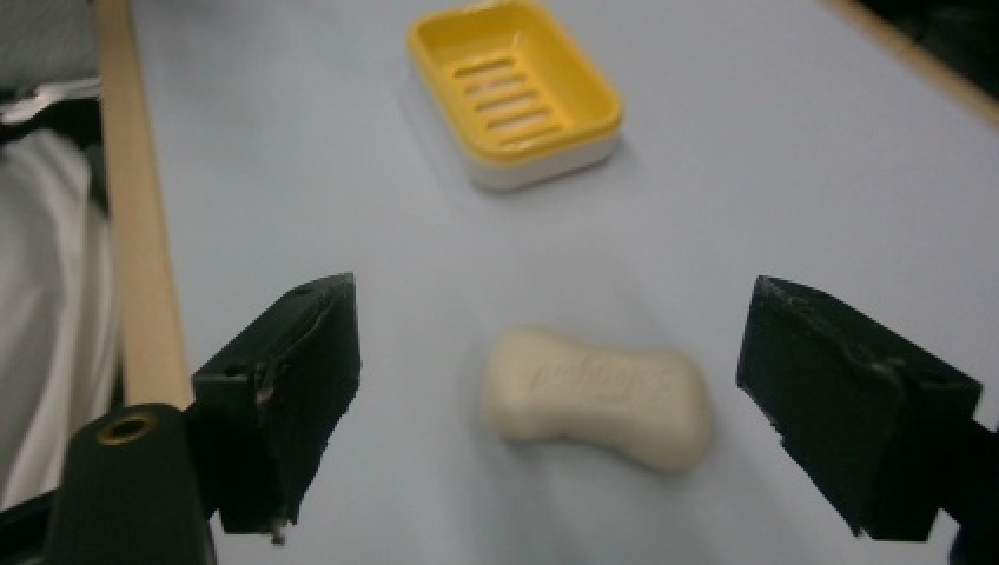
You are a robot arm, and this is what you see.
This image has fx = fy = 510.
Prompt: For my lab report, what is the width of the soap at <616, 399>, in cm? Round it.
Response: Just about 4 cm.

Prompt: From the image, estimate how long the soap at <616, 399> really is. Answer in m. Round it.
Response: About 0.09 m, I think.

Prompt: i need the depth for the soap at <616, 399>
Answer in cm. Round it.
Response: The camera is 20 cm from the soap at <616, 399>.

